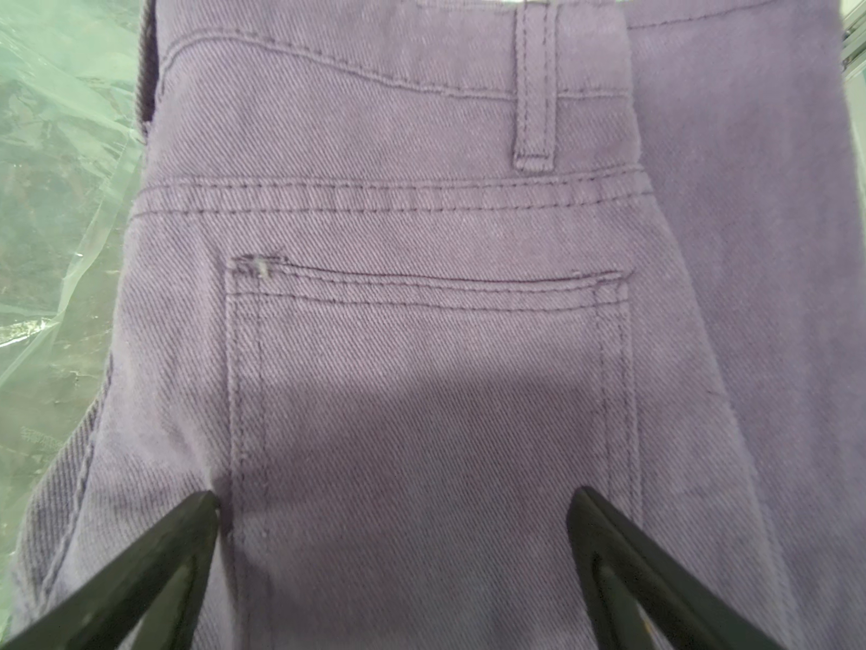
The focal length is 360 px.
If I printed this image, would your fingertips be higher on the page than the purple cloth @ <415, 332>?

no

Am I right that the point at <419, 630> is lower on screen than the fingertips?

yes

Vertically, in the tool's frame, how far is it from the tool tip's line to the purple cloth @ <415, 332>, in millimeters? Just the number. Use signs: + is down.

-32

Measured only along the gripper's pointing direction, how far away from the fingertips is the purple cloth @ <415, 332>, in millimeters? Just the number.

37

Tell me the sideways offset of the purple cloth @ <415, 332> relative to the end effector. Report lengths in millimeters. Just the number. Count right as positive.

+7

